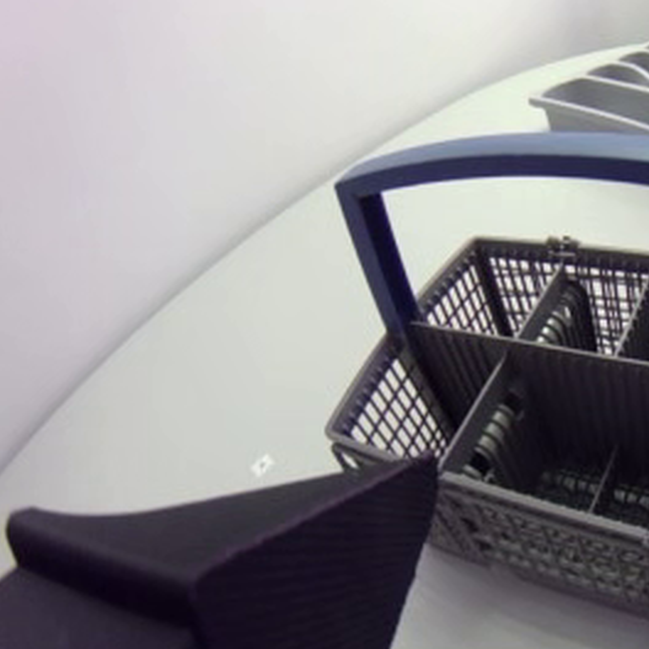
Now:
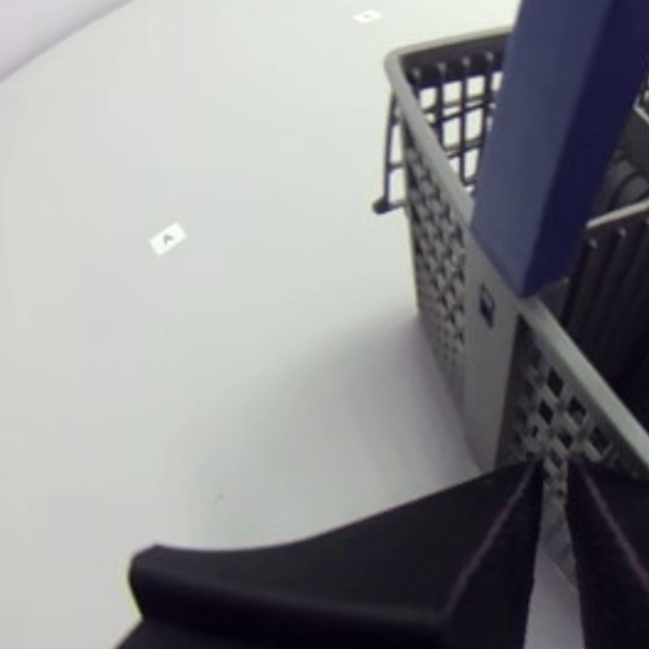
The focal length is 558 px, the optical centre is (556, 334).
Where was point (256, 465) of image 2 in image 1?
hidden
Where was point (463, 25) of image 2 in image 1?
[439, 258]
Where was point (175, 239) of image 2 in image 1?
[267, 465]
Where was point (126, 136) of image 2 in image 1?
[222, 394]
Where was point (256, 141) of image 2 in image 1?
[308, 388]
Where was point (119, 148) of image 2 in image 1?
[219, 404]
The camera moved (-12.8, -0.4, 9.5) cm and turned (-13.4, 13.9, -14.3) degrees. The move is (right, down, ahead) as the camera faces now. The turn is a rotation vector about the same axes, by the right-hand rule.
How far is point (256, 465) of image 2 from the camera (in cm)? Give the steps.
Same point in image 1: hidden, so can't triangulate
Depth by eye: about 18.0 cm
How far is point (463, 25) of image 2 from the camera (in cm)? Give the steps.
Same point in image 1: (439, 258)
Lens distortion: too large to triangulate
Depth by eye: about 35.7 cm
